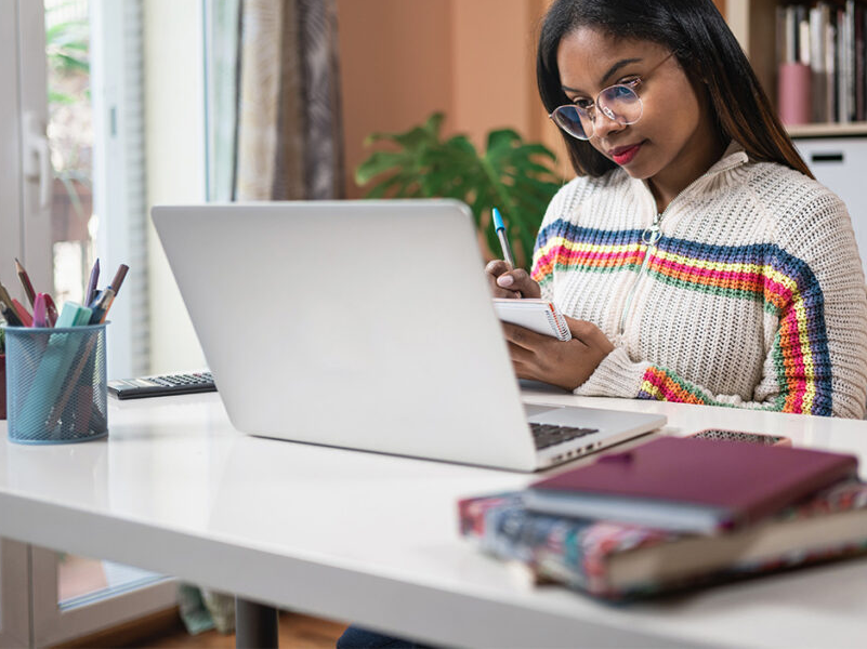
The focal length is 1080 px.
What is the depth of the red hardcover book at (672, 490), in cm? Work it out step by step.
Edges: (526, 503), (857, 459)
True span across the line of sight ≈ 18.1 cm
Span in pixels = √((857 - 526)² + (503 - 459)²) = 334 px
Distance from the camera = focal length × true span / span in pixels = 1080 × 18.1 / 334 = 58.5 cm
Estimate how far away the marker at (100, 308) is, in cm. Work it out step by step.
Edges: (108, 287), (90, 325)
True span across the line of sight ≈ 3.9 cm
Span in pixels = √((108 - 90)² + (325 - 287)²) = 42 px
Distance from the camera = focal length × true span / span in pixels = 1080 × 3.9 / 42 = 100.3 cm
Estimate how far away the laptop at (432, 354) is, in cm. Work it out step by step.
Edges: (152, 212), (663, 424)
True span across the line of sight ≈ 42.7 cm
Span in pixels = √((663 - 152)² + (424 - 212)²) = 553 px
Distance from the camera = focal length × true span / span in pixels = 1080 × 42.7 / 553 = 83.4 cm
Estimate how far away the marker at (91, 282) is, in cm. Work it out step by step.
Edges: (99, 258), (86, 307)
True span across the line of sight ≈ 4.8 cm
Span in pixels = √((99 - 86)² + (307 - 258)²) = 51 px
Distance from the camera = focal length × true span / span in pixels = 1080 × 4.8 / 51 = 101.6 cm
